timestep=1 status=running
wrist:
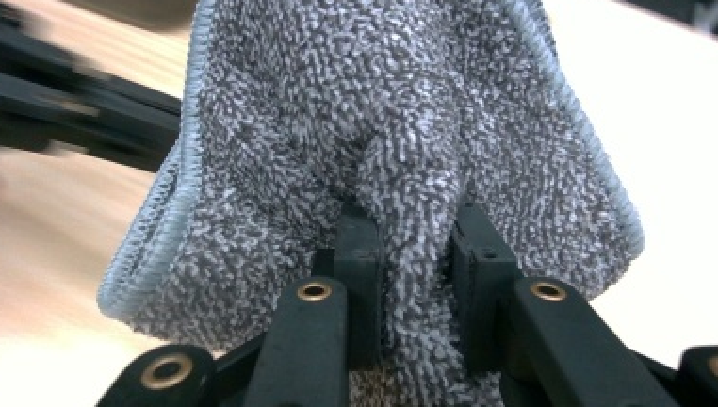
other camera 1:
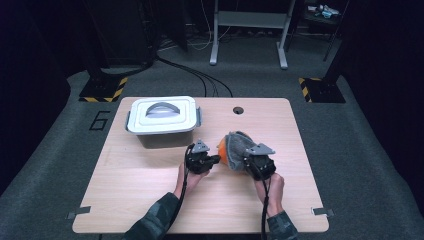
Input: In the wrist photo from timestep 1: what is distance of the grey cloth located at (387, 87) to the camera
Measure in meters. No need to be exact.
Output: Somewhere near 0.09 m.
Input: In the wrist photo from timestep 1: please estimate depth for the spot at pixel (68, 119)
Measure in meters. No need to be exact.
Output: Around 0.13 m.
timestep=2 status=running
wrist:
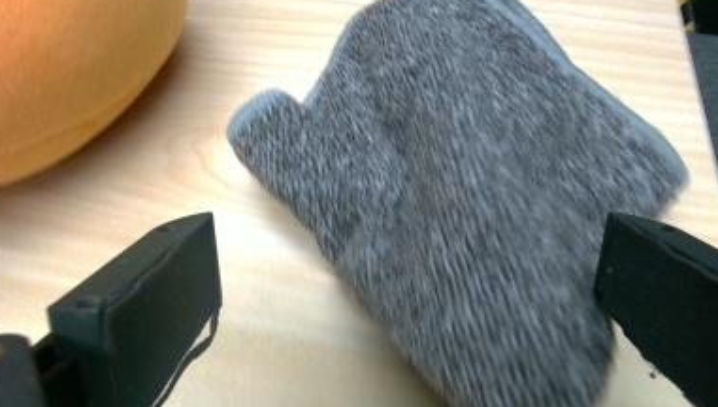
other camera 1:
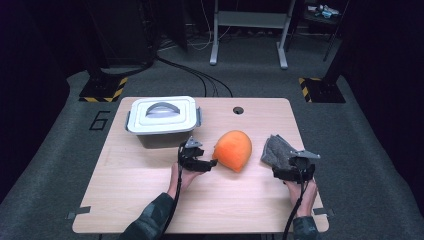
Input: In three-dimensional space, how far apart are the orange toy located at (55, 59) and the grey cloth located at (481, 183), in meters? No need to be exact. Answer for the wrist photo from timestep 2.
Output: It's about 0.14 m.
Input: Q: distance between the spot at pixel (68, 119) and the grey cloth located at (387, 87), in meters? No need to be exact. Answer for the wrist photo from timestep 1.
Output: roughly 0.11 m
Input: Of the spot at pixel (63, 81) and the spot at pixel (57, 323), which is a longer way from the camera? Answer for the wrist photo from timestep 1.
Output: I think the spot at pixel (57, 323).
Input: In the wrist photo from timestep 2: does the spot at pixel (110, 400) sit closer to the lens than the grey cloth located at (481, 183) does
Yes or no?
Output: Yes.
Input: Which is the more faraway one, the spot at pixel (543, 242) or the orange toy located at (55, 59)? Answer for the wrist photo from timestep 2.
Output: Probably the orange toy located at (55, 59).
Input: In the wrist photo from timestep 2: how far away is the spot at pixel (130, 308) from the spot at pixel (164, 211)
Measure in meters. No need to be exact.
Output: About 0.11 m apart.
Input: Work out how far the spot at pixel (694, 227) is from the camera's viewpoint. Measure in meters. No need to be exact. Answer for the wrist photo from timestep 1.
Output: I'd estimate 0.24 m.
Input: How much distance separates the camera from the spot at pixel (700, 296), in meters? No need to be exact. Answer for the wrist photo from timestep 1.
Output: The camera is 0.22 m from the spot at pixel (700, 296).
